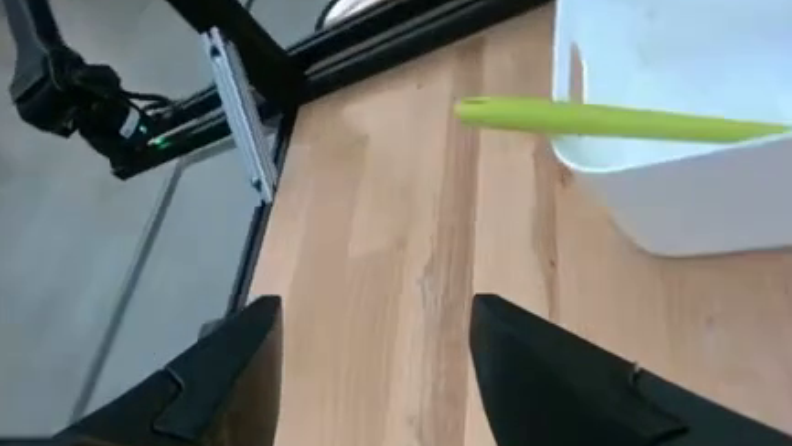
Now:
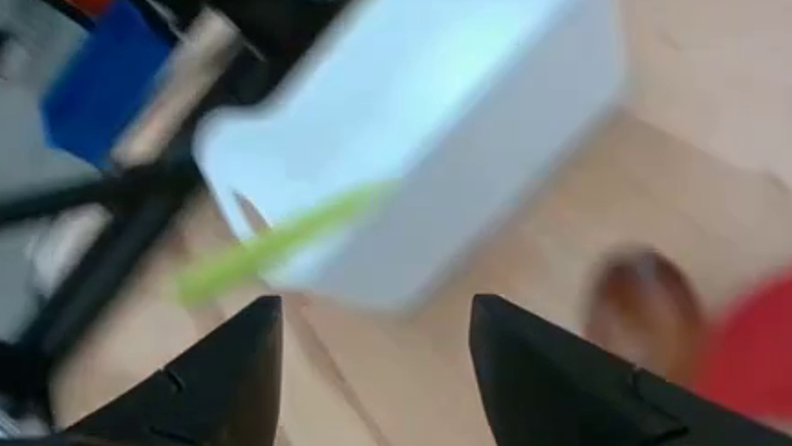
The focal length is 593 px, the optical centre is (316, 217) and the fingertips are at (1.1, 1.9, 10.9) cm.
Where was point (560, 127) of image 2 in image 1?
out of view
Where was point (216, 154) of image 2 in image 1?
out of view
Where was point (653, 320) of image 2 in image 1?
out of view
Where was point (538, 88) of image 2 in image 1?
out of view
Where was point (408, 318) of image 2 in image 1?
[659, 265]
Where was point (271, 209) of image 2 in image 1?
[597, 86]
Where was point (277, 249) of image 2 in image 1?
[585, 131]
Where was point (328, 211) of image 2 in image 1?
[667, 125]
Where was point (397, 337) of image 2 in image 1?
[635, 274]
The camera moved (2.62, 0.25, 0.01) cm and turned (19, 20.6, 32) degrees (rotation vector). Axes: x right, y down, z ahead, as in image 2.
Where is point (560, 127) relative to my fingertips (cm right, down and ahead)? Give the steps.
In image 1: out of view, so can't triangulate
Depth by eye ≈ 26.0 cm
Right of the camera = (x - centre x) × depth / focal length = (560 - 316) × 26.0 / 593 = 10.7 cm
Down from the camera = (y - centre y) × depth / focal length = (127 - 217) × 26.0 / 593 = -3.9 cm
Offset = (right, down, depth) - fingertips = (10.7, -3.9, 26.0) - (1.1, 1.9, 10.9) = (9.6, -5.8, 15.1) cm
Between the fingers? no
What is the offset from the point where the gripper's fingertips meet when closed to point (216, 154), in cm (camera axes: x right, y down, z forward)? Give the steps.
In image 1: out of view, so can't triangulate
Depth by eye ≈ 33.1 cm
Right of the camera = (x - centre x) × depth / focal length = (216 - 316) × 33.1 / 593 = -5.6 cm
Down from the camera = (y - centre y) × depth / focal length = (154 - 217) × 33.1 / 593 = -3.5 cm
Offset = (right, down, depth) - fingertips = (-5.6, -3.5, 33.1) - (1.1, 1.9, 10.9) = (-6.7, -5.4, 22.2) cm
Between the fingers? no
